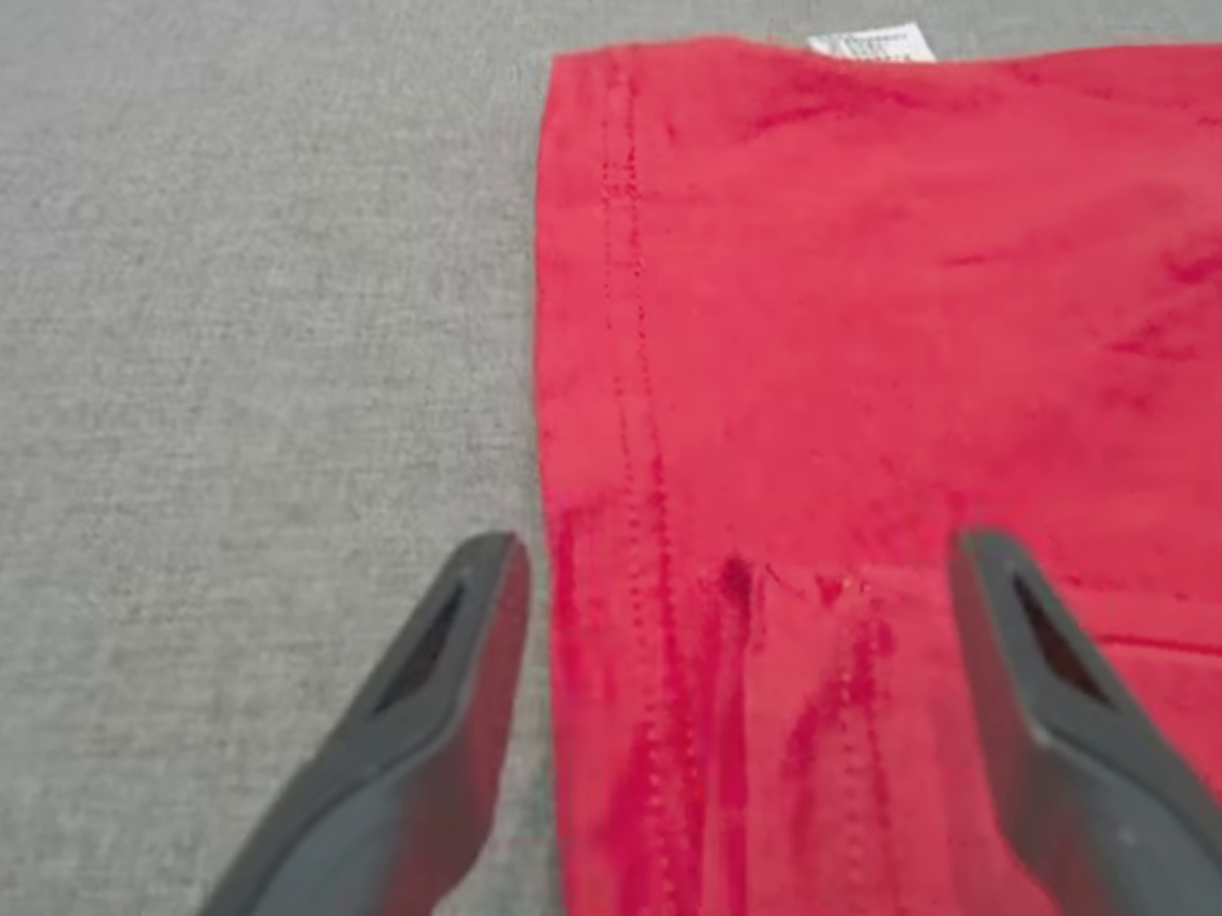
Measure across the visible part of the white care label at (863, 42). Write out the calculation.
Physical span: about 2.6 cm
Edges: (808, 42), (925, 42)
Apparent span = 925 - 808 = 117 px
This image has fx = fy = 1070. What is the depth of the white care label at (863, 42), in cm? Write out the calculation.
Depth = focal length * physical span / apparent span = 1070 * 2.6 / 117 = 23.8 cm
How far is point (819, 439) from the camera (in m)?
0.159
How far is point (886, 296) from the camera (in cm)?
18.0
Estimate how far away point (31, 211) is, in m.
0.197
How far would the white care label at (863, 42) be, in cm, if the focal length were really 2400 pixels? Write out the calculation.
Depth = focal length * physical span / apparent span = 2400 * 2.6 / 117 = 53.3 cm
